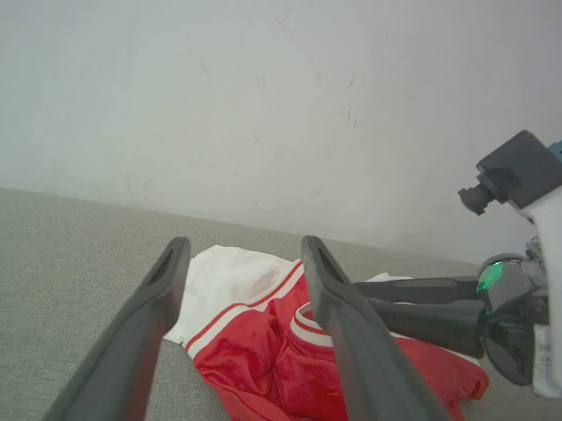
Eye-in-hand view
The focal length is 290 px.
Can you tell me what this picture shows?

Two dark gripper fingers point toward a crumpled red and white piece of clothing on a grey surface, with another robot gripper reaching in from the right and a pale wall behind.

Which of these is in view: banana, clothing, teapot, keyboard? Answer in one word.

Clothing

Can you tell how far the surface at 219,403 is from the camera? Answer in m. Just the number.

0.206

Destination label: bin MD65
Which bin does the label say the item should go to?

The label says it should go to bin MD65.

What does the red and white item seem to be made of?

Soft fabric

